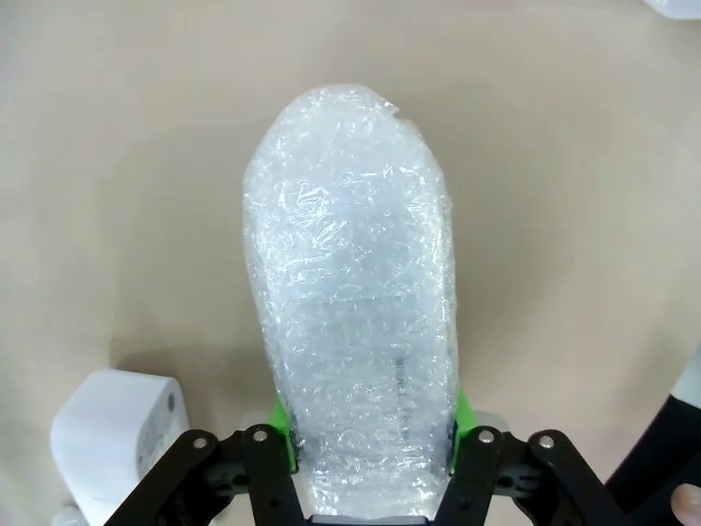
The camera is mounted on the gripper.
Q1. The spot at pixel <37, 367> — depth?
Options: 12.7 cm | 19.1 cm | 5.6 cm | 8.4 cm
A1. 19.1 cm

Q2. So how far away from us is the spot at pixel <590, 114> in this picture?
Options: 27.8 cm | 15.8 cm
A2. 15.8 cm

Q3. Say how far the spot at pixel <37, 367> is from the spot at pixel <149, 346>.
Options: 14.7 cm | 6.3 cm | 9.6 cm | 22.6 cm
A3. 9.6 cm

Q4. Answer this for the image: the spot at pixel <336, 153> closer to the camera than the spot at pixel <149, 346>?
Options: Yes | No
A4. Yes

